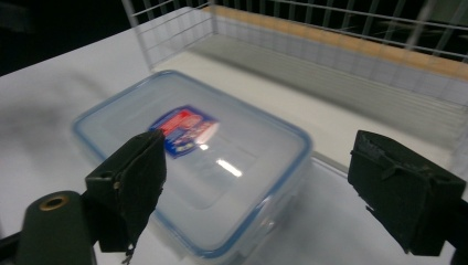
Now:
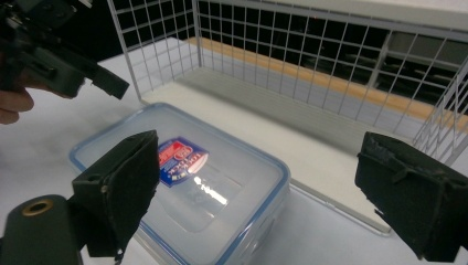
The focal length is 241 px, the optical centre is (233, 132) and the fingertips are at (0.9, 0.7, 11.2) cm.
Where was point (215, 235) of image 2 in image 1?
[224, 212]
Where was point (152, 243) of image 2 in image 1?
[154, 222]
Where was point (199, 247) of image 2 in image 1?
[205, 226]
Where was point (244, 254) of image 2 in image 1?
[257, 234]
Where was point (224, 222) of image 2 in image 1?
[235, 198]
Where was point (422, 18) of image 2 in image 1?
out of view
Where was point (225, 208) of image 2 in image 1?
[237, 181]
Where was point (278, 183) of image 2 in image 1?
[299, 155]
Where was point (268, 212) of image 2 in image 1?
[286, 188]
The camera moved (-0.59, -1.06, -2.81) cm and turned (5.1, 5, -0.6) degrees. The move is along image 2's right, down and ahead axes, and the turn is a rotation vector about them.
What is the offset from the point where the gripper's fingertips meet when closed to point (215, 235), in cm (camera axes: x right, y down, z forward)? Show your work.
In image 1: (224, 212)
Lens distortion: small
Corrected for the turn = (224, 212) rotated by (-5.1, -5, 0.6) degrees = (201, 237)
Parallax in x = 201 − 215 = -14 px
Pixels from centre = 201 − 233 = -32 px
Depth = (focal length × move right − pixels from centre × move ahead) / parallax = (241 × (-0.59) − (-32) × (-2.81)) / (-14) = (-142.19 − 89.92) / (-14) = -232.11 / (-14) = 16.6 cm
Right of the camera = (x − centre x) × depth / focal length = (215 − 233) × 16.6 / 241 = -1.2 cm
Down from the camera = (y − centre y) × depth / focal length = (235 − 132) × 16.6 / 241 = 7.1 cm
Offset = (right, down, depth) − fingertips = (-1.2, 7.1, 16.6) − (0.9, 0.7, 11.2) = (-2.1, 6.4, 5.4) cm
Would the fingertips close on that exact spot? no
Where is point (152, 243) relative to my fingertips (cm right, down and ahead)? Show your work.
In image 1: (154, 222)
Lens distortion: small
Corrected for the turn = (154, 222) rotated by (-5.1, -5, 0.6) degrees = (125, 250)
Parallax in x = 125 − 152 = -27 px
Pixels from centre = 125 − 233 = -108 px
Depth = (focal length × move right − pixels from centre × move ahead) / parallax = (241 × (-0.59) − (-108) × (-2.81)) / (-27) = (-142.19 − 303.48) / (-27) = -445.67 / (-27) = 16.5 cm
Right of the camera = (x − centre x) × depth / focal length = (152 − 233) × 16.5 / 241 = -5.5 cm
Down from the camera = (y − centre y) × depth / focal length = (243 − 132) × 16.5 / 241 = 7.6 cm
Offset = (right, down, depth) − fingertips = (-5.5, 7.6, 16.5) − (0.9, 0.7, 11.2) = (-6.4, 6.9, 5.3) cm
Would the fingertips close on that exact spot? no
